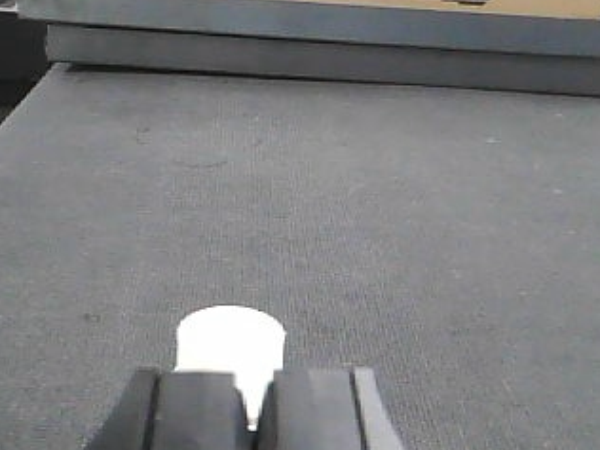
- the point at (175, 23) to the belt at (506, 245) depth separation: 11.5 inches.
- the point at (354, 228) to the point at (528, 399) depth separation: 6.5 inches.
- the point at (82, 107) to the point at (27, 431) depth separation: 16.9 inches.
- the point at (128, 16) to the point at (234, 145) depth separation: 5.6 inches.
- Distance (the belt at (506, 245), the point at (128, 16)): 17.9 inches.
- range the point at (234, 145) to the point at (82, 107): 6.5 inches.
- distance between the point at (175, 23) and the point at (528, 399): 22.3 inches.
